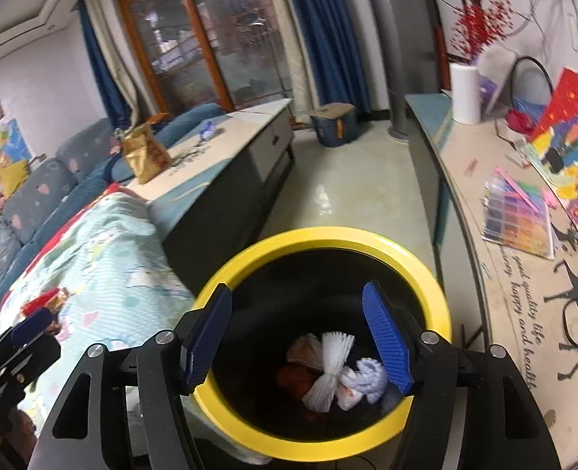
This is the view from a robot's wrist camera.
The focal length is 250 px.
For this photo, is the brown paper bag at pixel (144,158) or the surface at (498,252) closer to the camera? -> the surface at (498,252)
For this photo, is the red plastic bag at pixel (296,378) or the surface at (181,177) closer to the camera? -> the red plastic bag at pixel (296,378)
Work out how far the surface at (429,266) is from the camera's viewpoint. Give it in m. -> 0.798 m
